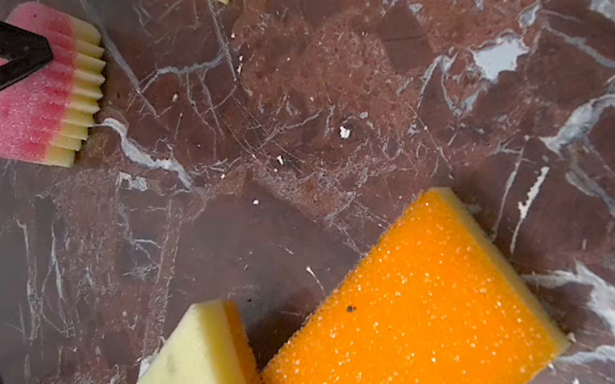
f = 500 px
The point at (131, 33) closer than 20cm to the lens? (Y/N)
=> N
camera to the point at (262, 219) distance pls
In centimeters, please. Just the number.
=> 26.7
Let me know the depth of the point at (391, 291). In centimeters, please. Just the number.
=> 18.8
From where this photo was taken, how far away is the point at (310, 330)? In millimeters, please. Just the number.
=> 214
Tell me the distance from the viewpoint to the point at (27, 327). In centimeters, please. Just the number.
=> 43.7
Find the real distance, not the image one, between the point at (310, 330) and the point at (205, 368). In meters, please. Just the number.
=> 0.047
